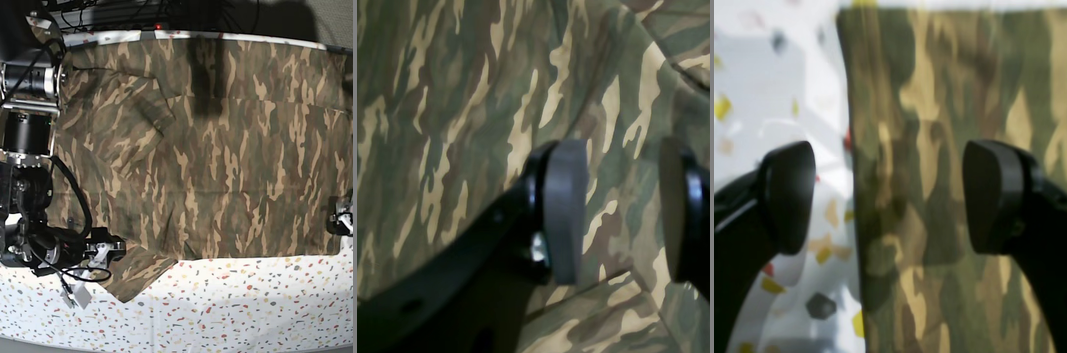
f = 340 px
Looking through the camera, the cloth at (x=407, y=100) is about three hundred forty-one millimetres away.
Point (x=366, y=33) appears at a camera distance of three hundred sixty-nine millimetres.
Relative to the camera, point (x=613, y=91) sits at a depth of two hundred twenty-nine millimetres.
